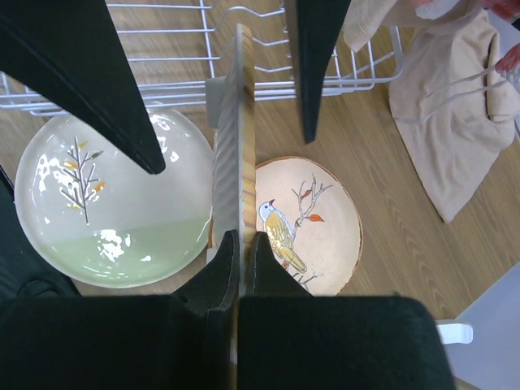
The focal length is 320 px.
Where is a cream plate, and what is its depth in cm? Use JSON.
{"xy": [307, 214], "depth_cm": 41.5}
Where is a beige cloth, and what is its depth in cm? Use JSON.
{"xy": [453, 148], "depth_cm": 49.6}
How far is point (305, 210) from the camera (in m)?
0.414
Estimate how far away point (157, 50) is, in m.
0.372
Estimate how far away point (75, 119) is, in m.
0.340
